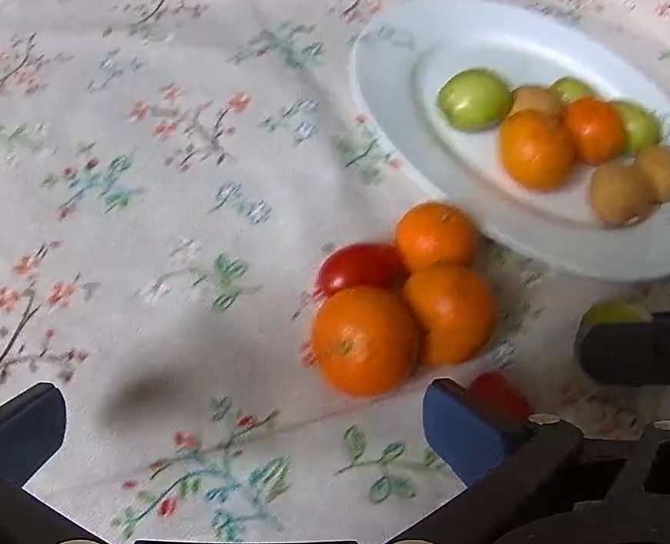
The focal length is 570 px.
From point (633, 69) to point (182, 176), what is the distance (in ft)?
0.921

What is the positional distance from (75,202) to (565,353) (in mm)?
195

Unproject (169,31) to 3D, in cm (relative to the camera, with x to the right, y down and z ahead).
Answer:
(-8.6, -12.9, 27.8)

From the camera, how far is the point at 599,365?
0.552 ft

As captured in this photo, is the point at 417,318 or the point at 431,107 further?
the point at 431,107

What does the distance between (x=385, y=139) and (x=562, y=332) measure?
0.103 m

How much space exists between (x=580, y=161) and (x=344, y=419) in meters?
0.171

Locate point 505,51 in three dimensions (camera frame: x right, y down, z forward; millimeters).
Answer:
(103, -126, 308)

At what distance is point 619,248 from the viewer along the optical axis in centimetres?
22.1

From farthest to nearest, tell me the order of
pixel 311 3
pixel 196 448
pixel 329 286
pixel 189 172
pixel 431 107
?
pixel 311 3 > pixel 431 107 > pixel 189 172 > pixel 329 286 > pixel 196 448

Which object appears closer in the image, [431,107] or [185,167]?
[185,167]

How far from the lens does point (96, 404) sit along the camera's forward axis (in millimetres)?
161

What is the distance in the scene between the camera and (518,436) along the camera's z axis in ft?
0.334

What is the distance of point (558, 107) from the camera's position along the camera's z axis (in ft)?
0.812

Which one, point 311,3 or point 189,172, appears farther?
point 311,3

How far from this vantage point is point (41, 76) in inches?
9.78

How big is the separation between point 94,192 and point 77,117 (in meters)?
0.049

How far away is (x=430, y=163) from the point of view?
22.7 cm

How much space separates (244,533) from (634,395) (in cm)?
14.7

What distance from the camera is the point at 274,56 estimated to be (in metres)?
0.276

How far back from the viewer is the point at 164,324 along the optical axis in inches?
7.18

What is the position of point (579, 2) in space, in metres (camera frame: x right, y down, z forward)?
(0.199, -0.204, 0.384)

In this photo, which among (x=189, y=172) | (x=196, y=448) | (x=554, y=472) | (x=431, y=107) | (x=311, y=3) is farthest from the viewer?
(x=311, y=3)
